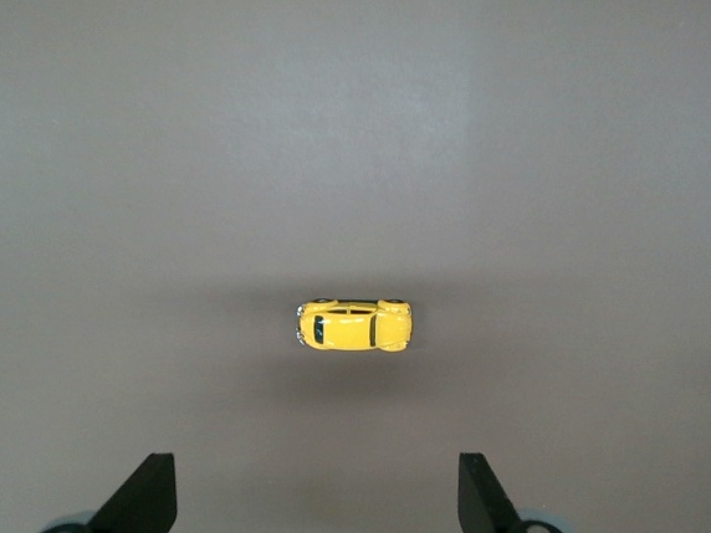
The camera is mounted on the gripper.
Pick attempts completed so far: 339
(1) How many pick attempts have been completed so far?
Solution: So far, 339 pick attempts have been completed.
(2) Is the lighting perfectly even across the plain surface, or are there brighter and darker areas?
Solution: It is uneven, with a brighter patch toward the top and soft shadows lower down.
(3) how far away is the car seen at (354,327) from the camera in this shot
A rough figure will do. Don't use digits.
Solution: four hundred thirty-eight millimetres
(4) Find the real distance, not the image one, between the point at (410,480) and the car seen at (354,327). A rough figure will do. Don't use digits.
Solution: one hundred eighty-six millimetres
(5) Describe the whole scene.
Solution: A small yellow toy car sits on its wheels on a plain grey surface, seen from above. Two black gripper fingers reach in from the bottom edge, and nothing else is on the surface.
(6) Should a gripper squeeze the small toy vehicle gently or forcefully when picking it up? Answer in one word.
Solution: Gently
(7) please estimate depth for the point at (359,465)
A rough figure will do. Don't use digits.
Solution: four hundred ninety-two millimetres
